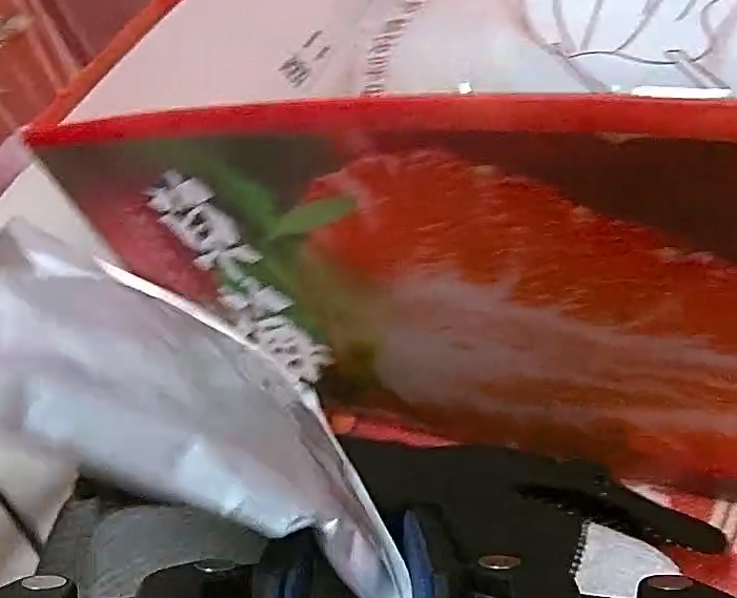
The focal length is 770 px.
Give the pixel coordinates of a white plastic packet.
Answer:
(142, 368)

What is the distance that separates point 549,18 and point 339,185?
0.403ft

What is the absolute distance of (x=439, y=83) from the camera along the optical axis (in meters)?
0.239

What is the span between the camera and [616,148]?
12.0cm

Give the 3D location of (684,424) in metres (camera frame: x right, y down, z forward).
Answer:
(0.074, 0.028, 0.172)

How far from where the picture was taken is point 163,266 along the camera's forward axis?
23.9 cm

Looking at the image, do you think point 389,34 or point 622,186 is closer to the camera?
point 622,186

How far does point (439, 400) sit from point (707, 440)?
0.079 metres

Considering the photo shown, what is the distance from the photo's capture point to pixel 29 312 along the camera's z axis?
0.133 metres

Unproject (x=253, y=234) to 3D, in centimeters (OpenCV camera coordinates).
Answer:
(-2.9, -1.6, 19.7)

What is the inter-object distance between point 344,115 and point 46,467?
23.9cm

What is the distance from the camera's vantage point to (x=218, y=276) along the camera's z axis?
0.749 feet

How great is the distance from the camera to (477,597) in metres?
0.093

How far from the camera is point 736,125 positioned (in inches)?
4.14

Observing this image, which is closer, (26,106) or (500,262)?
(500,262)

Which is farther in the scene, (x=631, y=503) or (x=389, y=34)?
(x=389, y=34)

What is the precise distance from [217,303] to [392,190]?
0.103 metres

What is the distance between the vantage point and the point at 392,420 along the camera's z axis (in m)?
0.251
